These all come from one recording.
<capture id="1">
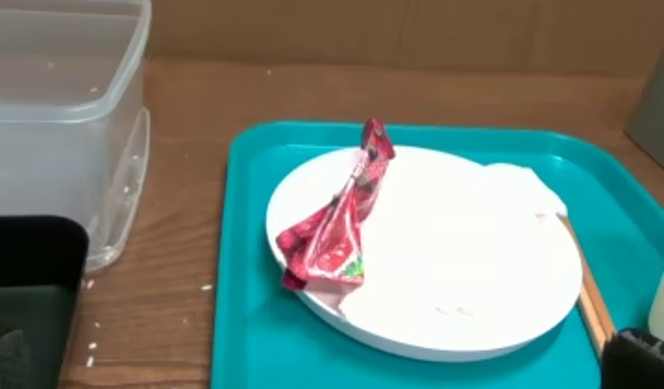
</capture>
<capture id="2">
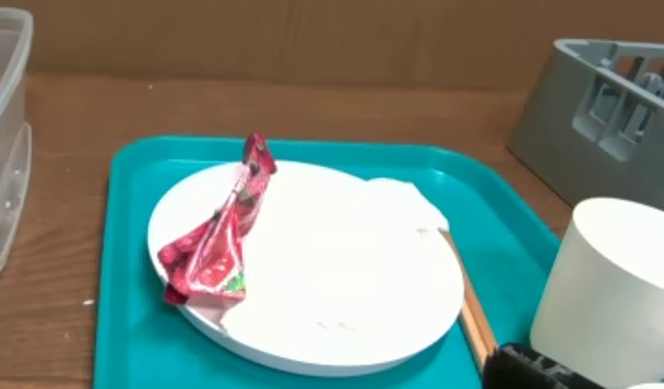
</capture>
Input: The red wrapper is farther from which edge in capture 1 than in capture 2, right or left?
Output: left
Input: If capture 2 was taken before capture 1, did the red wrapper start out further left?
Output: yes
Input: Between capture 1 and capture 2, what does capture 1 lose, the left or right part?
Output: right
